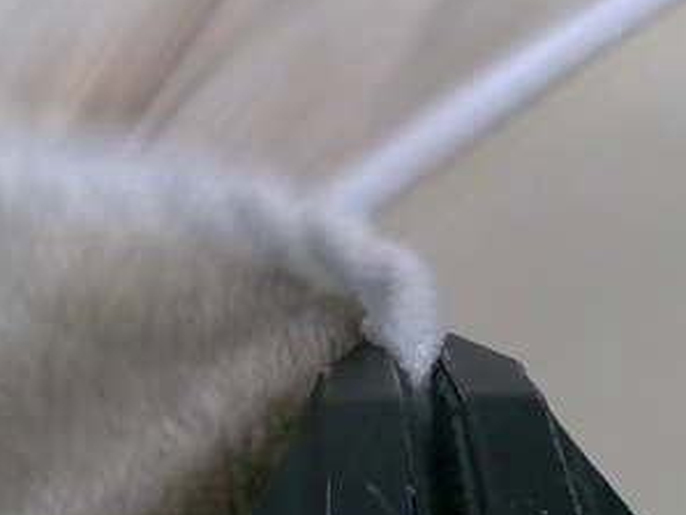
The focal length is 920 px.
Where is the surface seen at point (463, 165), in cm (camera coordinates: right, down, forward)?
(2.3, -1.8, 17.9)

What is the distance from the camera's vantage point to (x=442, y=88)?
193 millimetres

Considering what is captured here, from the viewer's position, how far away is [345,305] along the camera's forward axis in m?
0.093

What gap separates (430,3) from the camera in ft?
0.689

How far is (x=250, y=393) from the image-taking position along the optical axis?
9.1 centimetres

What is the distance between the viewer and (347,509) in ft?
0.219

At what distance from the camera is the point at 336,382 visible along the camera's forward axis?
0.081 metres

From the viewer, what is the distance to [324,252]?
94mm

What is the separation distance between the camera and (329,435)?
0.074 meters

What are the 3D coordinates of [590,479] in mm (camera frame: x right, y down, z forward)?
(19, 17, 71)

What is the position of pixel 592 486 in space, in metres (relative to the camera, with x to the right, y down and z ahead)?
(0.019, 0.018, 0.070)

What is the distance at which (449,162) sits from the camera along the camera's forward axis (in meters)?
0.179
